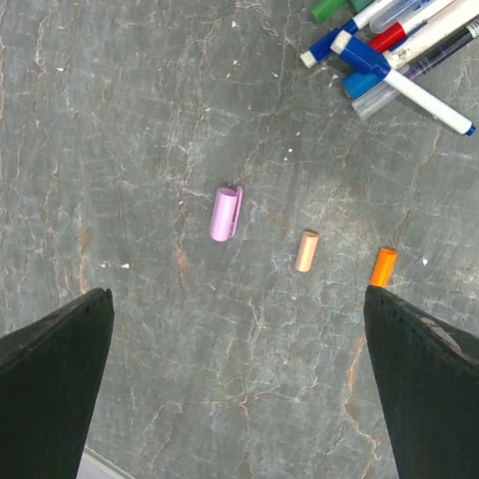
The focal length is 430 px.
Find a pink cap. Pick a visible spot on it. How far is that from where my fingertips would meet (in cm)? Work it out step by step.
Where the fingertips would meet: at (236, 294), depth ≈ 14.9 cm
Pink cap: at (228, 199), depth ≈ 33.2 cm
Forward = object depth − fingertip depth = 33.2 − 14.9 = 18.3 cm
Right of the fingertips ≈ -0.9 cm
Down from the fingertips ≈ -5.1 cm
Total distance = √(forward² + right² + down²) = √(18.3² + (-0.9)² + (-5.1)²) = 19.0 cm
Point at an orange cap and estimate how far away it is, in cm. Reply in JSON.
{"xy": [383, 264], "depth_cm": 32.5}
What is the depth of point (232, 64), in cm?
32.3
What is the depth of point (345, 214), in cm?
33.1
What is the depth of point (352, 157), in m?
0.32
